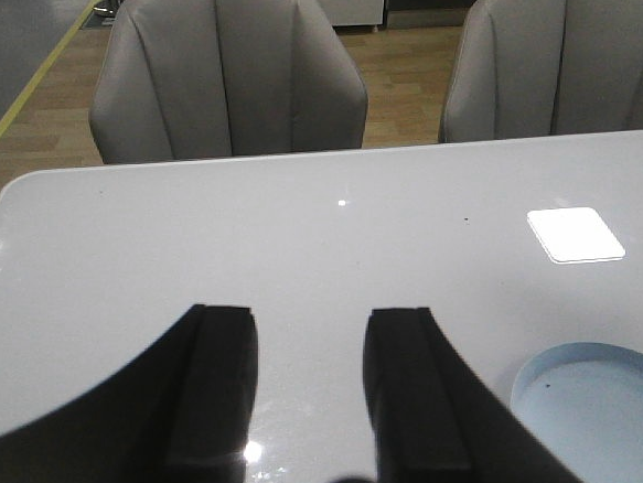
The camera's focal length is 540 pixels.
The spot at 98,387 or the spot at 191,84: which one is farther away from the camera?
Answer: the spot at 191,84
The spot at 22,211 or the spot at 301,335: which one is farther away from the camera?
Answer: the spot at 22,211
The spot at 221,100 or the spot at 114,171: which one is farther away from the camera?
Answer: the spot at 221,100
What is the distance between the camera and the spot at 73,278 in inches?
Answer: about 24.8 inches
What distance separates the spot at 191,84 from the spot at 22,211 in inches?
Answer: about 16.5 inches
